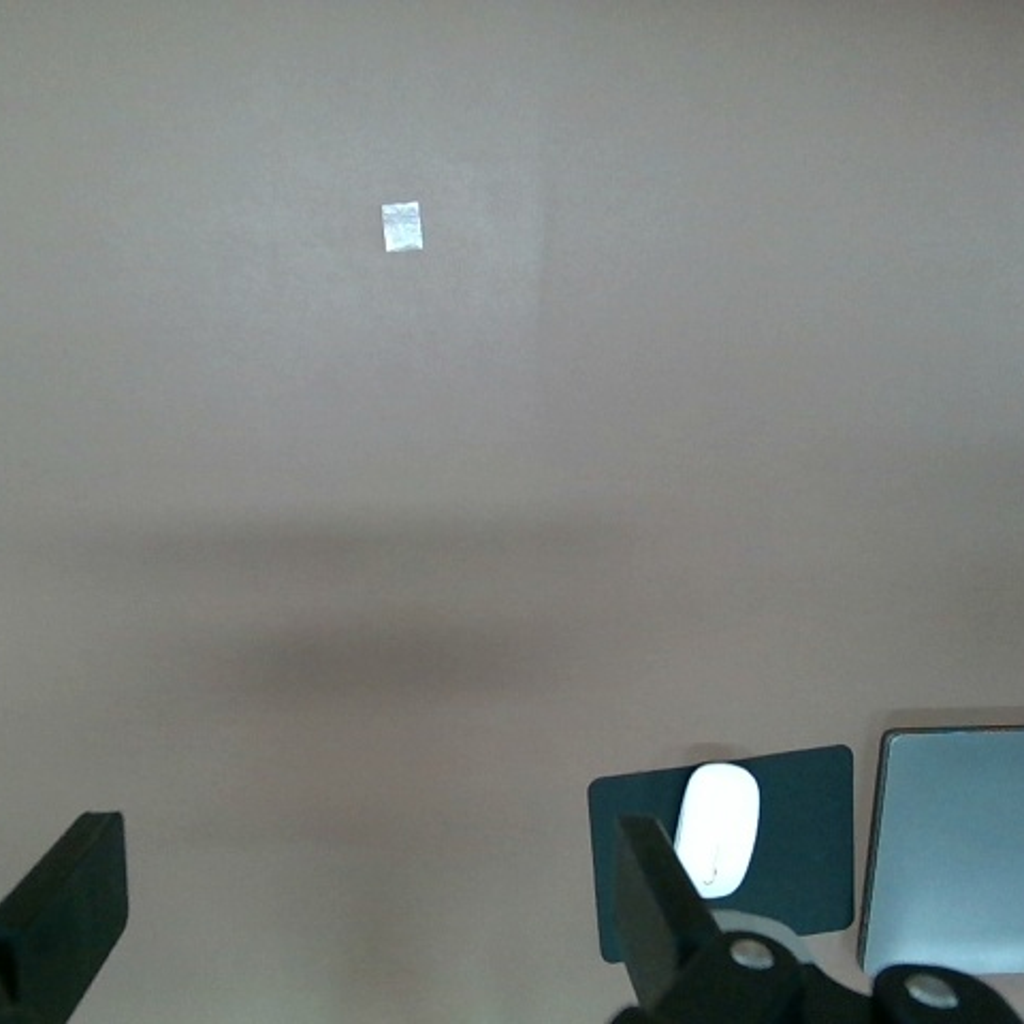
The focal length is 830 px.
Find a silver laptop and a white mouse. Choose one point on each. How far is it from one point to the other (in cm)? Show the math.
Silver laptop: at (990, 843), depth ≈ 64.9 cm
White mouse: at (717, 826), depth ≈ 62.6 cm
Gap in the image plane ≈ 22.6 cm
Depth gap = 64.9 - 62.6 = 2.3 cm
Distance = √(gap in the image plane² + depth gap²) = √(22.6² + 2.3²) = 22.7 cm
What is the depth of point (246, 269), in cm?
54.0
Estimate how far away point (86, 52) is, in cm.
50.8
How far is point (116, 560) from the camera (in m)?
0.57
